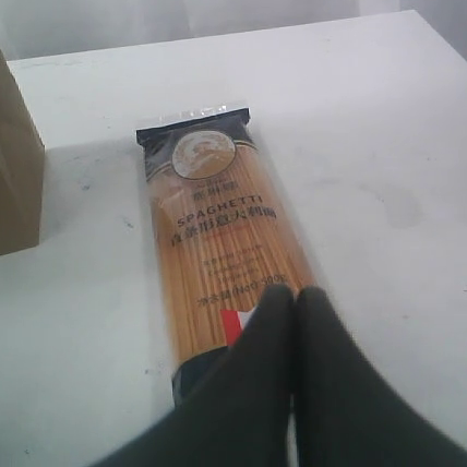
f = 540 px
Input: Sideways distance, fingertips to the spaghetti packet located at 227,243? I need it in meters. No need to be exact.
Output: 0.04 m to the left.
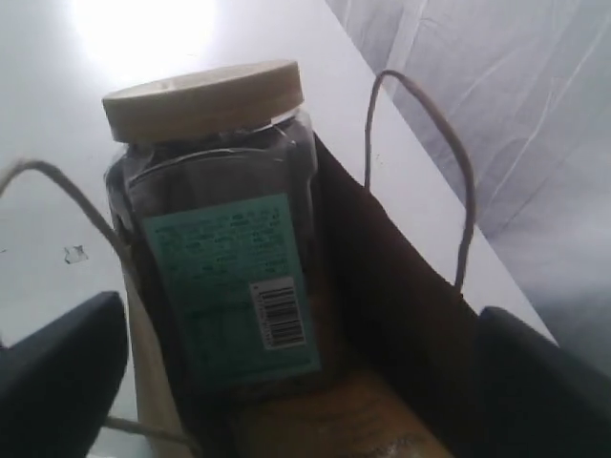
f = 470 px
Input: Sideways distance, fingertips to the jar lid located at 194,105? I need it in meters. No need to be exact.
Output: 0.04 m to the left.
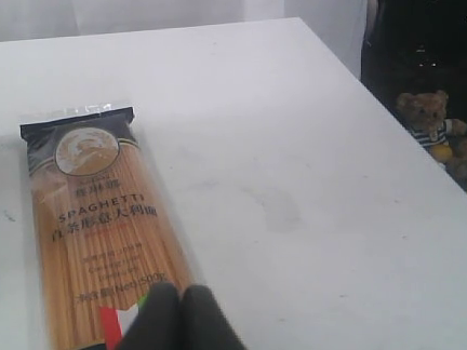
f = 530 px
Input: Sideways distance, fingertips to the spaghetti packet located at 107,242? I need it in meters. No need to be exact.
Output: 0.04 m to the left.
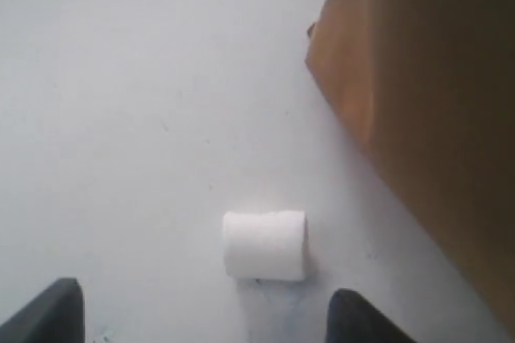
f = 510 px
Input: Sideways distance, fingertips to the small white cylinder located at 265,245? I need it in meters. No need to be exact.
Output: 0.02 m to the right.
